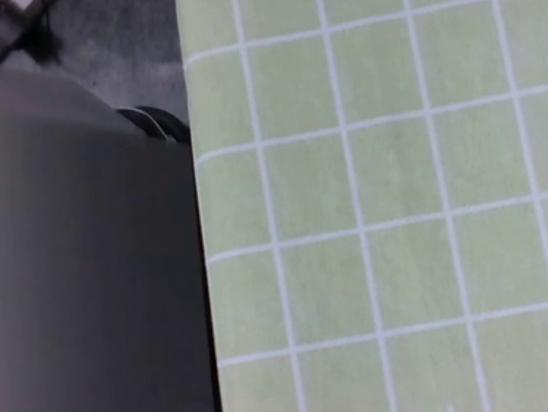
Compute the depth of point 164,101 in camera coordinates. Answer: Depth: 44.4 inches.
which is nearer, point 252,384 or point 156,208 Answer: That's point 252,384.
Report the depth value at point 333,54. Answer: Its depth is about 16.5 inches.
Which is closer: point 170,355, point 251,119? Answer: The closer one is point 251,119.
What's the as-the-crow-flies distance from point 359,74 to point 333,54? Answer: About 0.6 inches, straight-line.
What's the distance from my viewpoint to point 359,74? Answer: It's about 16.3 inches away.
